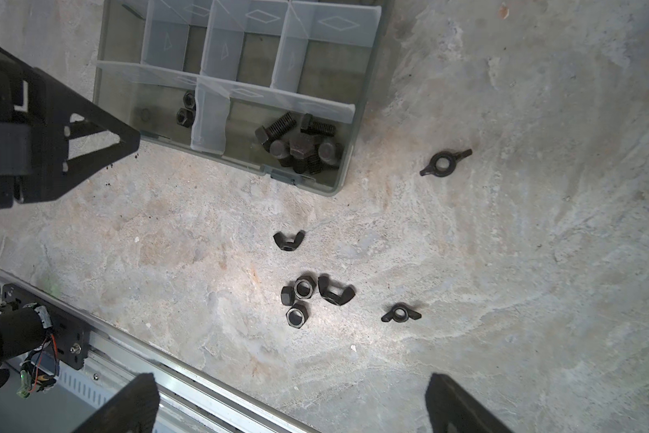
Question: how far forward along the approach axis is the containers @ [250, 46] relative to the finger tips
Answer: Around 29.5 cm.

Question: Please say if the containers @ [250, 46] is on the left or right of the tool.
Answer: Left.

